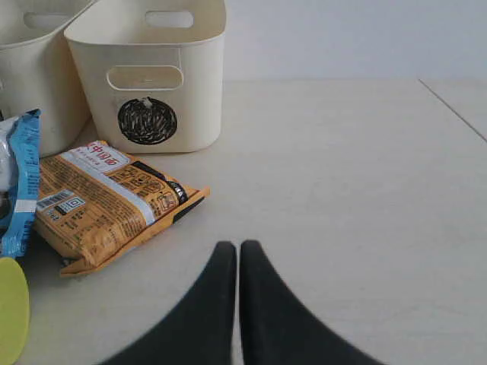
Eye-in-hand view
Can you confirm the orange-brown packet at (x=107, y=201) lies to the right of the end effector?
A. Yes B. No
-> B.
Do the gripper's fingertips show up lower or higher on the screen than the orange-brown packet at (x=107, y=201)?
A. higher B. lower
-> B.
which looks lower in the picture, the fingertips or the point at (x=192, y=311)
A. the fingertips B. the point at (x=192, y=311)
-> B.
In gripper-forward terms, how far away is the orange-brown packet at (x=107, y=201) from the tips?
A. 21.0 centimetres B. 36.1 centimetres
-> A.
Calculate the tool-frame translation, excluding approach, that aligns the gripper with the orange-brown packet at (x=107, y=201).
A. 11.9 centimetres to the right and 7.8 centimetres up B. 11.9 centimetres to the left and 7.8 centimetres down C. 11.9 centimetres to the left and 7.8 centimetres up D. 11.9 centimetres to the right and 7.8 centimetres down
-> B.
